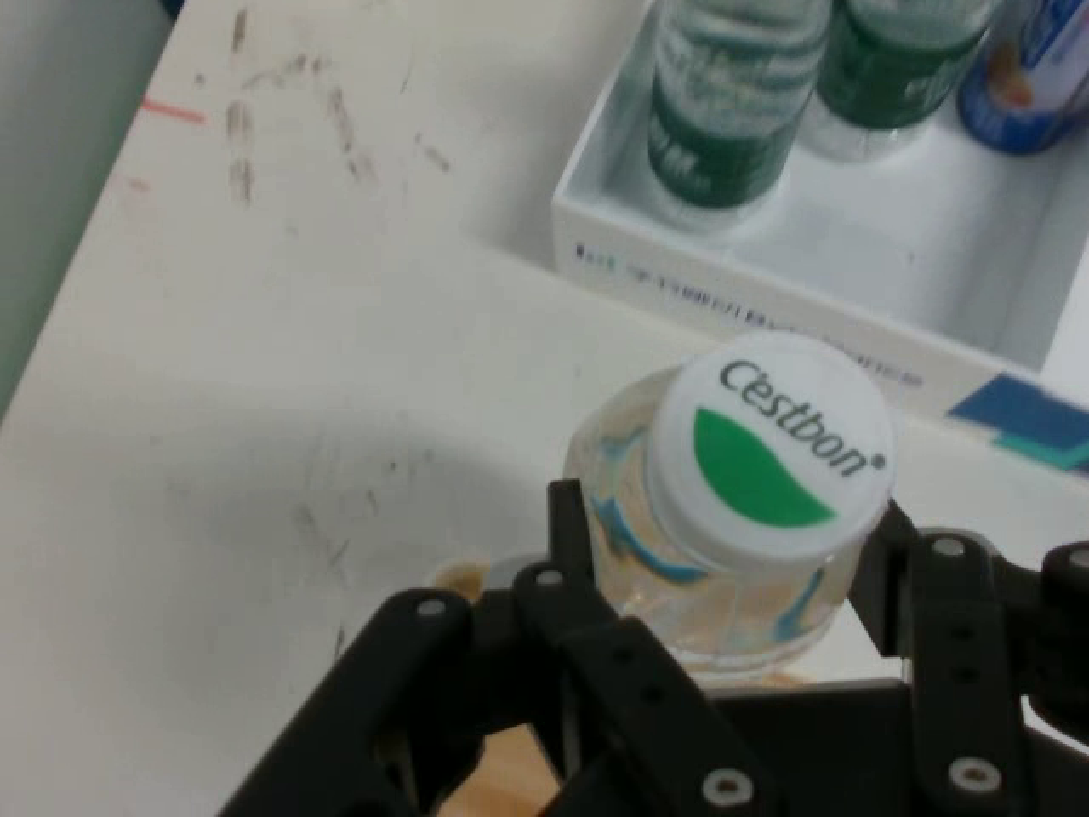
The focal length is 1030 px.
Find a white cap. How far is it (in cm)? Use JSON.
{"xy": [773, 443], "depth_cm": 15.0}
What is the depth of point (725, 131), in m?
0.38
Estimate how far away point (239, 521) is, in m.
0.44
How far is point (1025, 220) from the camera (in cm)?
46.2
